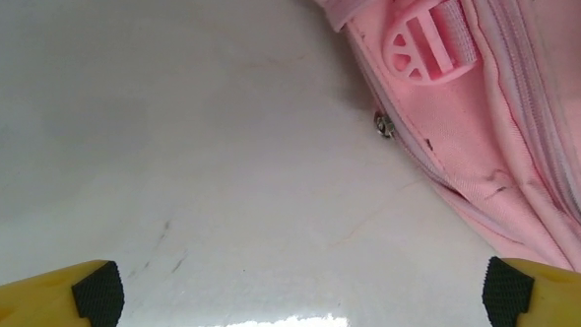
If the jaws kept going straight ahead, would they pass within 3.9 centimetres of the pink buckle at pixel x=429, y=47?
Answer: no
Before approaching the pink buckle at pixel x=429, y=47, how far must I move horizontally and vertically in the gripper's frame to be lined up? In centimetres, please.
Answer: right by 4.9; up by 3.6
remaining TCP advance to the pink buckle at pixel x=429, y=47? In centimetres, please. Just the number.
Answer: 8.0
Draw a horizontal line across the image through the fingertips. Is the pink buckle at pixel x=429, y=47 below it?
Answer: no
